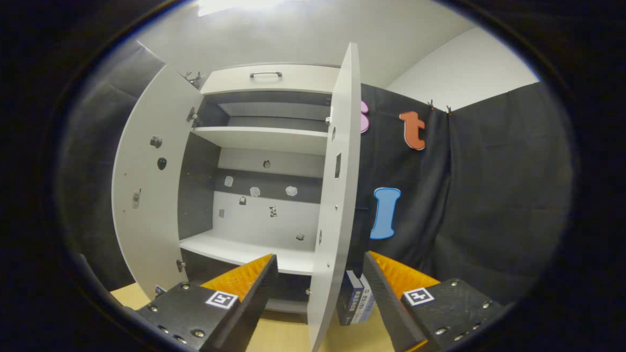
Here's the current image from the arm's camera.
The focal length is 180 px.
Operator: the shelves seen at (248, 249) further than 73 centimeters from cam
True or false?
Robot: false
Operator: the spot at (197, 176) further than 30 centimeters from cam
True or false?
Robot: true
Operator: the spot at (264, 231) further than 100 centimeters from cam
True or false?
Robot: false
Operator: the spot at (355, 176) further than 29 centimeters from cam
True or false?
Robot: false
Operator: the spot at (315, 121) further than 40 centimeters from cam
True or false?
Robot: true
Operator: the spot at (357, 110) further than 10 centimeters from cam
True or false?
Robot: true
